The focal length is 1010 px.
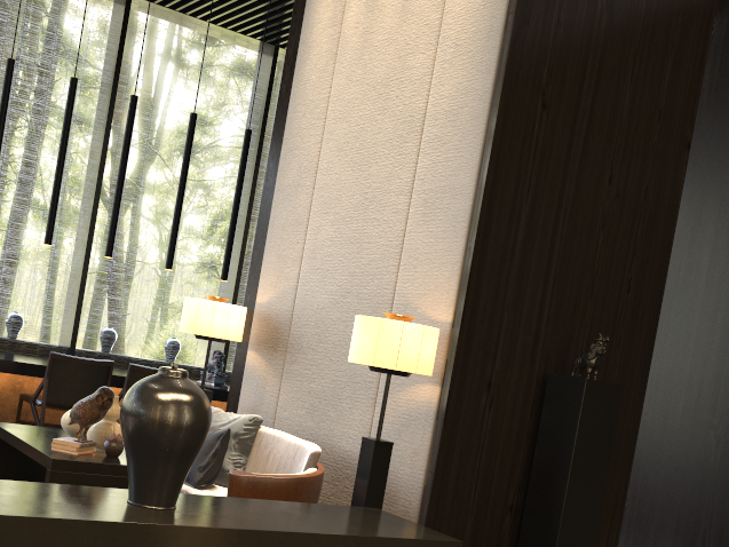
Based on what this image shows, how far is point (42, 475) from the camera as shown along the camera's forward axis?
4.99 m

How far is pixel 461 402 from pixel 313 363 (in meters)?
1.22

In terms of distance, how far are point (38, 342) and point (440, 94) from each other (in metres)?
5.17

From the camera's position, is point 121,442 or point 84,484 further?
point 121,442

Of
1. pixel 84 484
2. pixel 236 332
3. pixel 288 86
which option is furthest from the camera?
pixel 288 86

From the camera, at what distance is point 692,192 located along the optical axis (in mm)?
7444

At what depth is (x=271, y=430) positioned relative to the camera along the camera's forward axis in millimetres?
5223

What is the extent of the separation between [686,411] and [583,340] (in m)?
2.56

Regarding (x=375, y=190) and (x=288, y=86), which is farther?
(x=288, y=86)

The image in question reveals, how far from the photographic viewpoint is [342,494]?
5025mm

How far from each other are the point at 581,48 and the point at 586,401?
5.31 feet

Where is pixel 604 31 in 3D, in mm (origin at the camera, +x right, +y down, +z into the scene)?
(1111, -1111, 4907)

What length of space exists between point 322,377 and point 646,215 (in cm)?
183

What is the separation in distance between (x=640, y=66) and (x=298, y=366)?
91.5 inches

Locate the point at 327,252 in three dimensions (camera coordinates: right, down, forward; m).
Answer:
(-0.20, -0.11, 5.58)

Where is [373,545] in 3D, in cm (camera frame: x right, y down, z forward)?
(3, 96, 351)

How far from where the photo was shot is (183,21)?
950cm

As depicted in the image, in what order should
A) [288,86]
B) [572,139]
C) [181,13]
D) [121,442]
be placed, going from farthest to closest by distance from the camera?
[181,13], [288,86], [572,139], [121,442]

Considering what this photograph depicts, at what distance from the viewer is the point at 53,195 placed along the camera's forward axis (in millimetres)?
7614

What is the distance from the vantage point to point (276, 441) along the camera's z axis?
512cm

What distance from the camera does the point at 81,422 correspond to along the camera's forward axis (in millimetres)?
4284

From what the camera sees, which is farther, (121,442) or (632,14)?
(632,14)

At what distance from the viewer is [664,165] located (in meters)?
5.17
